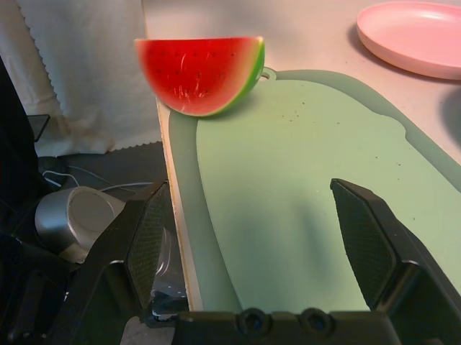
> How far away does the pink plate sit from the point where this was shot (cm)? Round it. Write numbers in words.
Thirty-seven centimetres.
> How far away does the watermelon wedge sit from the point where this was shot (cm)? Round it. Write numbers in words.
Twenty-four centimetres.
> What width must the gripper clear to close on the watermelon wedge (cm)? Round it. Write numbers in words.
Six centimetres.
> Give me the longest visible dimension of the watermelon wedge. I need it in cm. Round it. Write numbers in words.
Ten centimetres.
